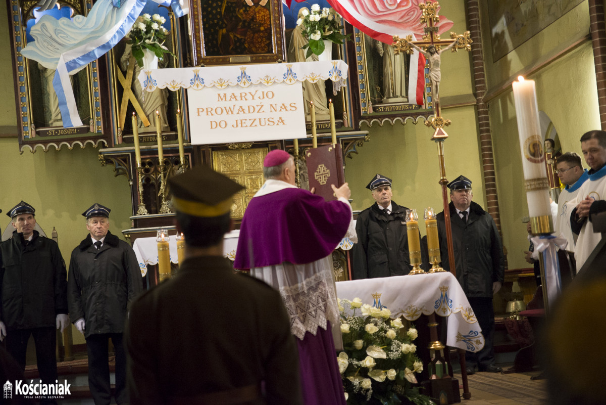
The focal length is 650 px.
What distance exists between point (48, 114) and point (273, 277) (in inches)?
193

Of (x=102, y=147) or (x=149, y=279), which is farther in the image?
(x=102, y=147)

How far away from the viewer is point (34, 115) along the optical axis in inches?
292

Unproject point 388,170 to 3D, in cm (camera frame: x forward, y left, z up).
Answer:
(902, -117, 44)

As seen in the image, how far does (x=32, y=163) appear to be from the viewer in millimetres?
8289

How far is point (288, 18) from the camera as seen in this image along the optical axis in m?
8.36

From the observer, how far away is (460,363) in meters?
4.75

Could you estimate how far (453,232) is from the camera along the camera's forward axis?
6.47 meters

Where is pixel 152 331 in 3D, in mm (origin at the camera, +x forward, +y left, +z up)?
(1644, 378, -323)

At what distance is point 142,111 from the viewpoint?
24.7 ft

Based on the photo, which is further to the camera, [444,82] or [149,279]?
[444,82]

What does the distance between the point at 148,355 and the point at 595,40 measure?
6.11 metres

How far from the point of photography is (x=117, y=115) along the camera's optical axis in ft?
24.5

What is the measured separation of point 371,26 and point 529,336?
3282 mm

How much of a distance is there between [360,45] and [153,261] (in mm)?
3611

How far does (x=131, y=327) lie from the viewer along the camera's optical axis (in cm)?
164

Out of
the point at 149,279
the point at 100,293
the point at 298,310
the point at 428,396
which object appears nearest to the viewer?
the point at 298,310

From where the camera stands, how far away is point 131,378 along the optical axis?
5.43ft

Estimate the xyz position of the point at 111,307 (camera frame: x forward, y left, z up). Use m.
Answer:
(5.45, 1.60, -0.87)

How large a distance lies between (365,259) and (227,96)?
229 centimetres

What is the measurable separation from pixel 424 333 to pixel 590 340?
394 cm

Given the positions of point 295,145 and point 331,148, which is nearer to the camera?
point 331,148

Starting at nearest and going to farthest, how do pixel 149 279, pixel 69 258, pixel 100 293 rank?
pixel 100 293
pixel 149 279
pixel 69 258
